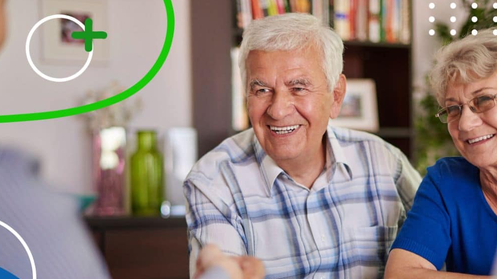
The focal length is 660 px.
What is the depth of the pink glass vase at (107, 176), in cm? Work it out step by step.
Opposite edges: (110, 127), (109, 215)
Real size: about 34.1 cm
Apparent size = sqrt((110 - 109)^2 + (215 - 127)^2) = 88 px
Depth = focal length * real size / apparent size = 660 * 34.1 / 88 = 255.8 cm
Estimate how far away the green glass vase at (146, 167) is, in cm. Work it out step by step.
Opposite edges: (146, 129), (146, 216)
Real size: about 33.2 cm
Apparent size = 216 - 129 = 87 px
Depth = focal length * real size / apparent size = 660 * 33.2 / 87 = 251.9 cm
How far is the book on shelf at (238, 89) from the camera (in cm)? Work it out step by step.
Opposite edges: (231, 49), (241, 130)
Real size: about 34.3 cm
Apparent size = sqrt((241 - 231)^2 + (130 - 49)^2) = 82 px
Depth = focal length * real size / apparent size = 660 * 34.3 / 82 = 276.1 cm
